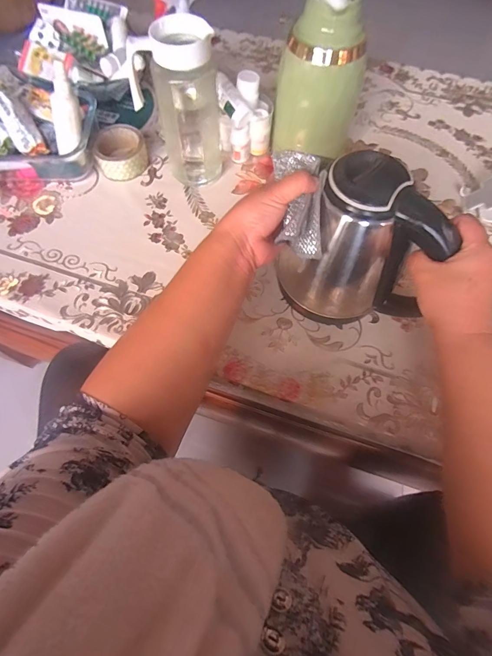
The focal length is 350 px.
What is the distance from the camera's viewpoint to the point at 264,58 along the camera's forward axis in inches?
30.14

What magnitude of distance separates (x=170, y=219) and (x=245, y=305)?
19.8 centimetres

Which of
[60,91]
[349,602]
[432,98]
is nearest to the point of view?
[349,602]

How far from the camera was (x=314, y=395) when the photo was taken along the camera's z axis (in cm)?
44.3

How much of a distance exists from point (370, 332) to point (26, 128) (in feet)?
1.924

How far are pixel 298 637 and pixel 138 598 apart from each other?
109 mm

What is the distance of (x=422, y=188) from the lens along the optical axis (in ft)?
1.955

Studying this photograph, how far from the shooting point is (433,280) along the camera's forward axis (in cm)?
33.7

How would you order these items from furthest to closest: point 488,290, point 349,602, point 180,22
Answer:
point 180,22, point 488,290, point 349,602

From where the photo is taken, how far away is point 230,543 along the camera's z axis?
0.221 metres

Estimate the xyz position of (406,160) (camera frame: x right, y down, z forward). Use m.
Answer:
(0.291, -0.305, 0.634)

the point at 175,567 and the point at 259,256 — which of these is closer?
the point at 175,567

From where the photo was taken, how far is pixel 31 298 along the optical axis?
488 mm

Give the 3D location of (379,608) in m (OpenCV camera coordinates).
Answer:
(0.090, 0.189, 0.235)

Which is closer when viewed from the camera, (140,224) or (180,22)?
(180,22)

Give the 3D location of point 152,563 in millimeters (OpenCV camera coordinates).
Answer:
(-48, 121, 179)

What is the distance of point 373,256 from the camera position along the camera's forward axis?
1.301ft

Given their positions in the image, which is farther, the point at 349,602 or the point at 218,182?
the point at 218,182

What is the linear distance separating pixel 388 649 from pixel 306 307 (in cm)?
34.9

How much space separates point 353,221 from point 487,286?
0.140 m

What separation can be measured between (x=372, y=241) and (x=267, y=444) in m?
0.649

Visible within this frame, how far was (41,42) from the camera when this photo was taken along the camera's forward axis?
2.040 ft

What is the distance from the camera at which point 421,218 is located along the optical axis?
13.09 inches
